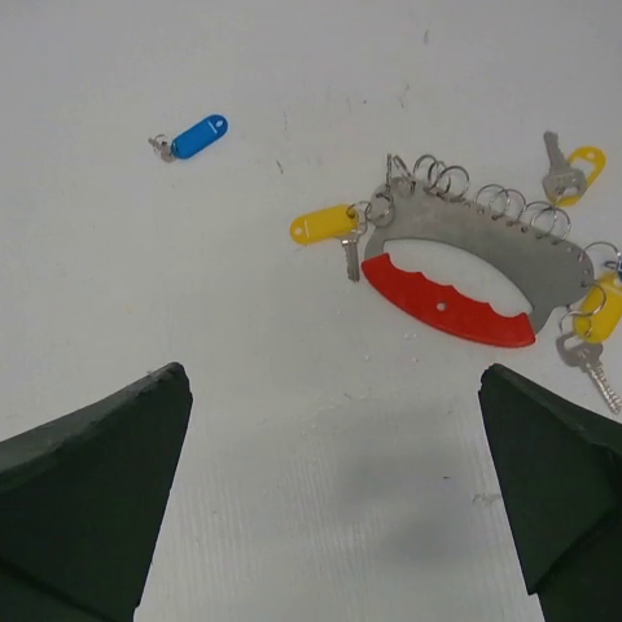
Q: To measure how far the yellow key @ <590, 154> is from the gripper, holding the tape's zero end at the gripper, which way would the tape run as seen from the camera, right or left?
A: Right
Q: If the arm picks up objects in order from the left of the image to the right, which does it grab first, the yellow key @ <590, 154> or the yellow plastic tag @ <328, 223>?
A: The yellow plastic tag
